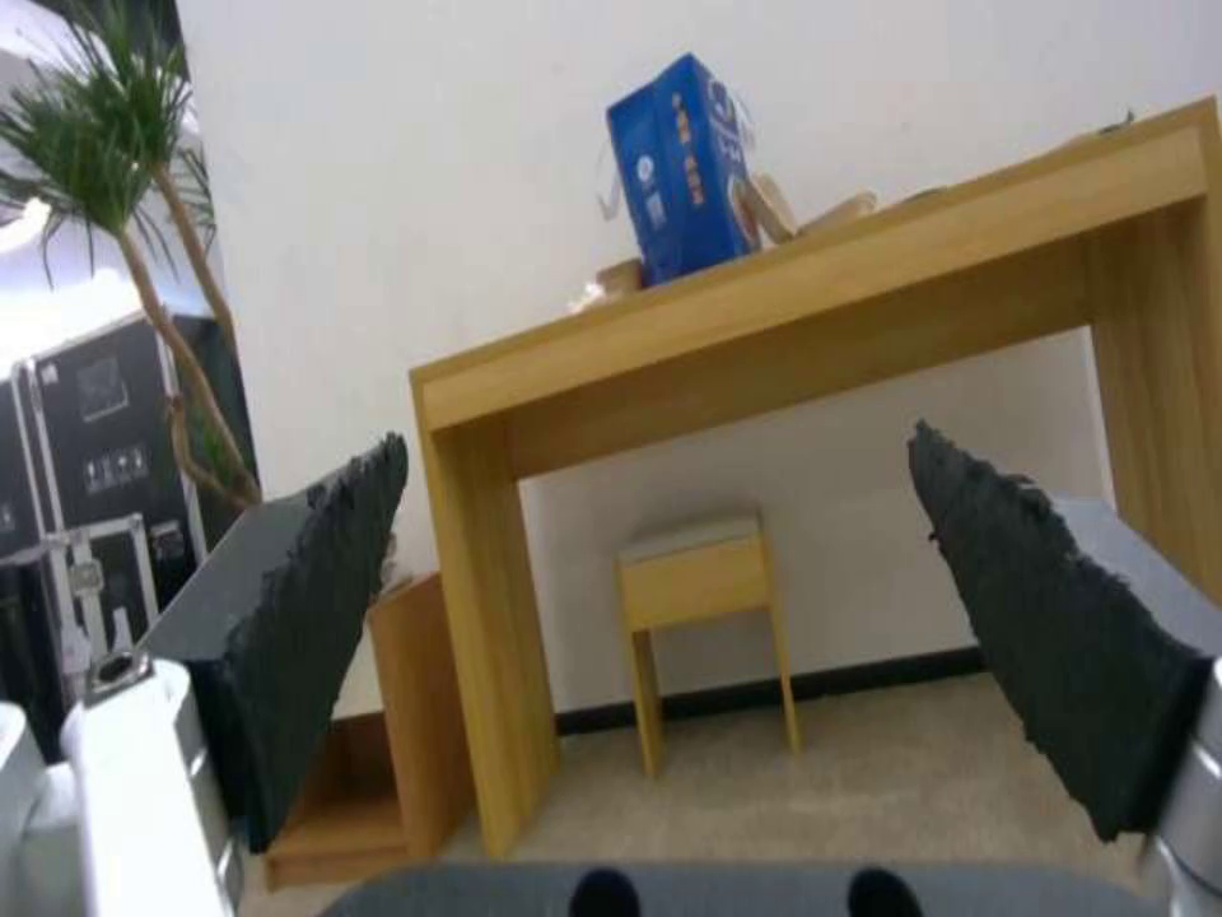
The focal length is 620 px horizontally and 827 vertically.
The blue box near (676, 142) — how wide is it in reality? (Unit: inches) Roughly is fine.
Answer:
Looks like 10 in.
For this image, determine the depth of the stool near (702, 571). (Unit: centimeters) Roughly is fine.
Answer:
133 cm, roughly.
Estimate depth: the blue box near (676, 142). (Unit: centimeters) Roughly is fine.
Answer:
115 cm.
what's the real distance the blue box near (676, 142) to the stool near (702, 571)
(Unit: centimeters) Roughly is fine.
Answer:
I'd say 65 cm.
